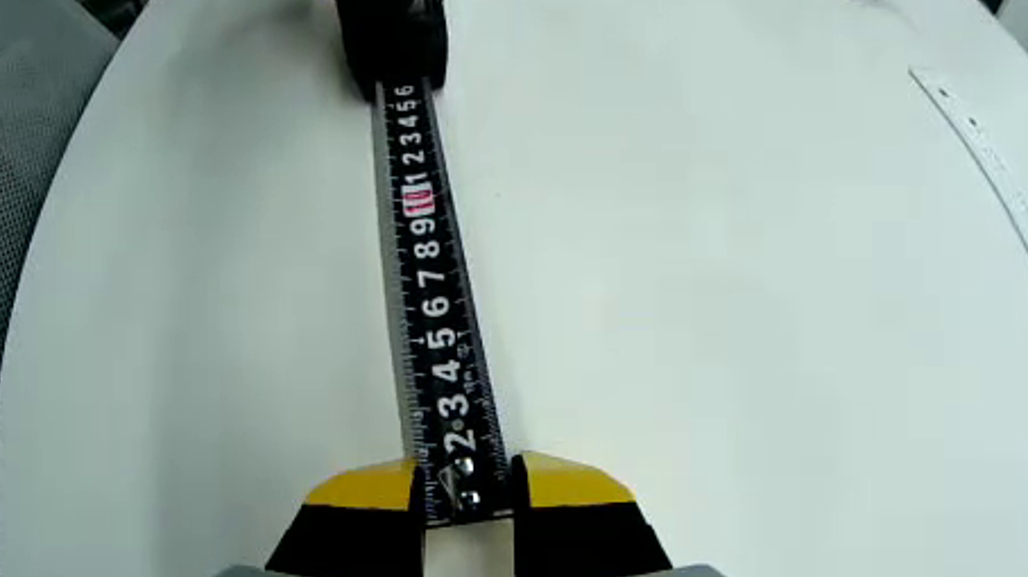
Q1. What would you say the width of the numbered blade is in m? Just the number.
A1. 0.024

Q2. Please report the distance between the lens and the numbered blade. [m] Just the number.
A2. 0.130

